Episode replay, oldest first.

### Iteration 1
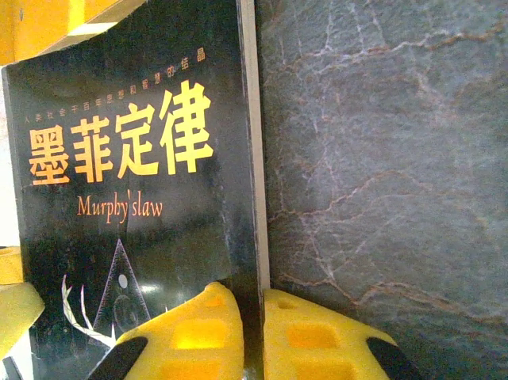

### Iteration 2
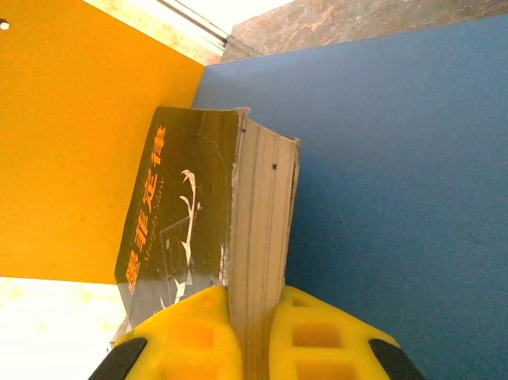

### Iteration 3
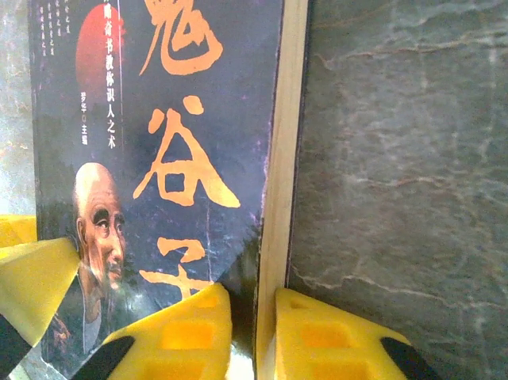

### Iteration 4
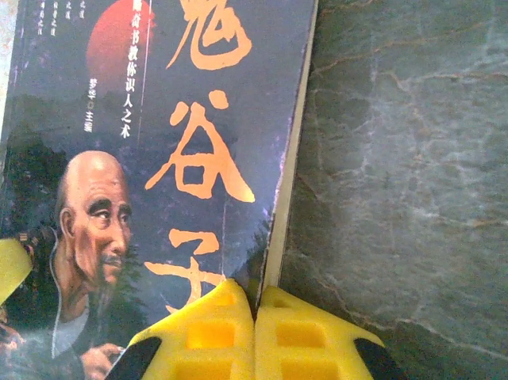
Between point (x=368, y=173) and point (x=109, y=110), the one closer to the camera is point (x=368, y=173).
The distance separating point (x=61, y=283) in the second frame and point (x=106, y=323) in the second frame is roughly 14.6 cm.
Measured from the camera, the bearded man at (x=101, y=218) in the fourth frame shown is 11.7 cm away.
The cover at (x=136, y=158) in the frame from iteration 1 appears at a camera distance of 10.9 cm.
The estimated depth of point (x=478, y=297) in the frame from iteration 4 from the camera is 6.4 cm.
